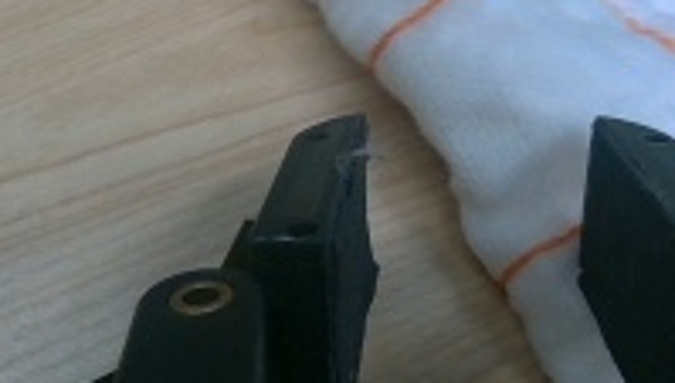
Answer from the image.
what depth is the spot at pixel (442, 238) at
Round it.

about 12 cm

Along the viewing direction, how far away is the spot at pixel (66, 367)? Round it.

about 11 cm

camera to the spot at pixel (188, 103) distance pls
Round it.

about 13 cm

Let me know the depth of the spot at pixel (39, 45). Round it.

about 13 cm

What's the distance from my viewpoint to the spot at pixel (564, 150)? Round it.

about 10 cm

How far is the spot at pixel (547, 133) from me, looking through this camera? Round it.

about 10 cm

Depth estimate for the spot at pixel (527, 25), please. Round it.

about 10 cm

